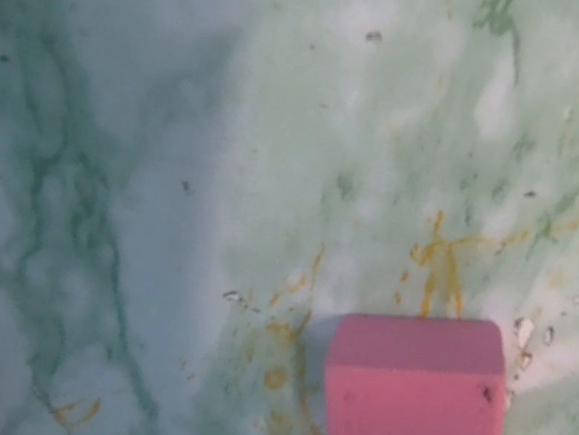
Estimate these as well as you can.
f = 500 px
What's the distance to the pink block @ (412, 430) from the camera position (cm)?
Close to 7.6 cm.
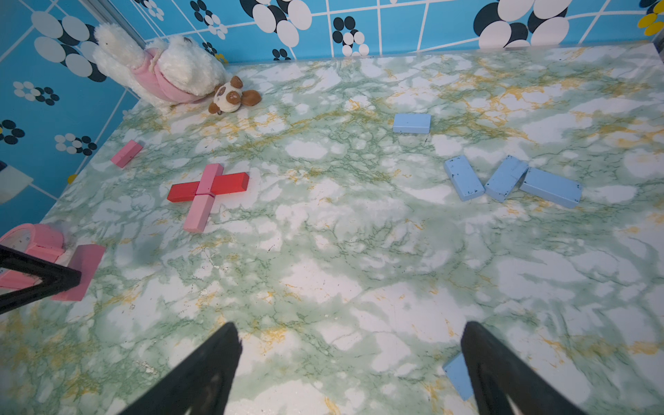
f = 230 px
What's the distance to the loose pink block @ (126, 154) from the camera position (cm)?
Close to 49.4 cm.
